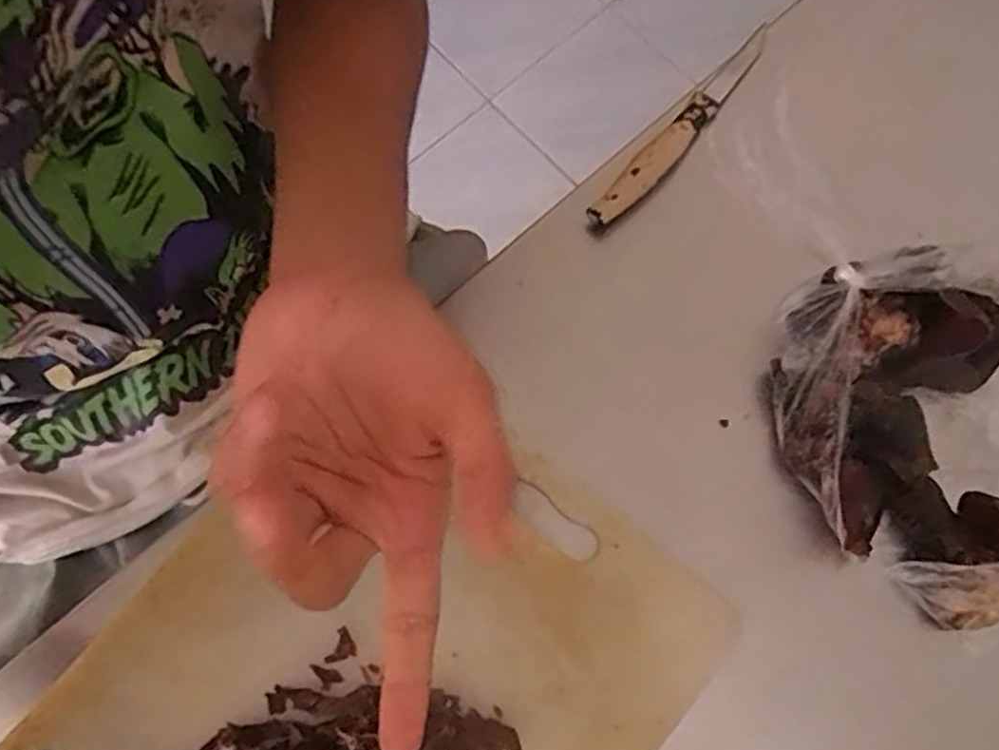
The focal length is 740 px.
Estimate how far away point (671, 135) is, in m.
0.398
